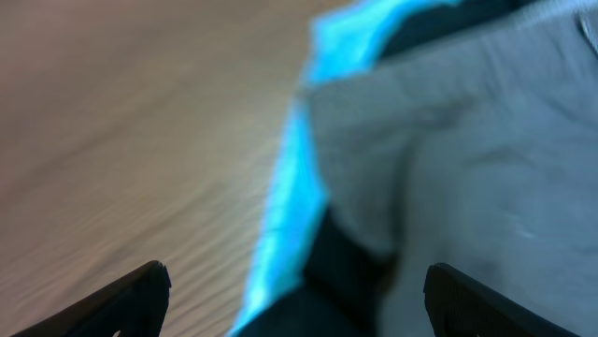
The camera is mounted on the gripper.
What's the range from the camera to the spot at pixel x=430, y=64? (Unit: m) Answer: Approx. 0.203 metres
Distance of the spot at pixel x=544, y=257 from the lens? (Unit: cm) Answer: Approx. 18.3 centimetres
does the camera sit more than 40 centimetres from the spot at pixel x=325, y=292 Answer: No
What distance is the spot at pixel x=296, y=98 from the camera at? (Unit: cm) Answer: Approx. 22.8 centimetres
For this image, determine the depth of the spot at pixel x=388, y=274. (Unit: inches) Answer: Approx. 7.9 inches
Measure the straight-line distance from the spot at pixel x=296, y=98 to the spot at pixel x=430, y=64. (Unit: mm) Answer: Approx. 95 millimetres
